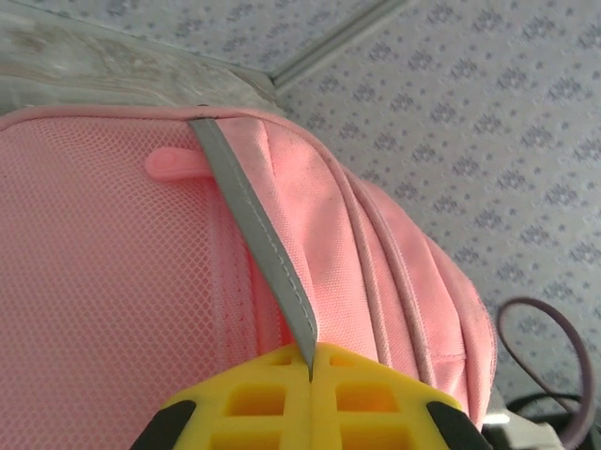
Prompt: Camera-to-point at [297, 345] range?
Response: 8.5 centimeters

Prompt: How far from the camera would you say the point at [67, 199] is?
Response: 12.4 centimeters

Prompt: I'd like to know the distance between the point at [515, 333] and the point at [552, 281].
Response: 13.8 centimeters

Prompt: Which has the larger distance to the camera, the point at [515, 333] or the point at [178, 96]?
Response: the point at [515, 333]

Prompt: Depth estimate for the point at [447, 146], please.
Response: 74.6 centimeters

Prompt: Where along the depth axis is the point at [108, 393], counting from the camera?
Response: 10.8 centimeters

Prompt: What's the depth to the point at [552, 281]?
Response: 70.7 centimeters

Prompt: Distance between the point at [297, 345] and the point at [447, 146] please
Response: 75.1 centimeters

